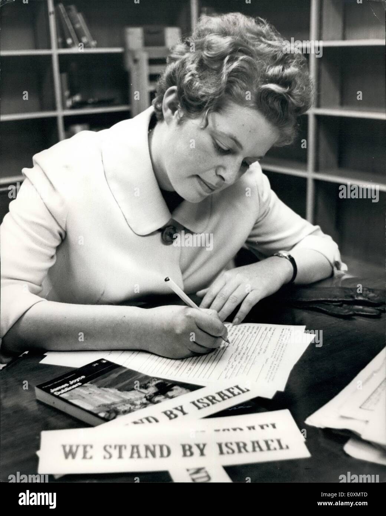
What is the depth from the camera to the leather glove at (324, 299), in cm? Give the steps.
Edges: (278, 301), (385, 298)
Physical span across the view ≈ 26.9 cm
Apparent span = √((385 − 278)² + (301 − 298)²) = 107 px
Focal length ≈ 500 px
Distance from the camera = focal length × physical span ÷ apparent span = 500 × 26.9 ÷ 107 = 125.7 cm
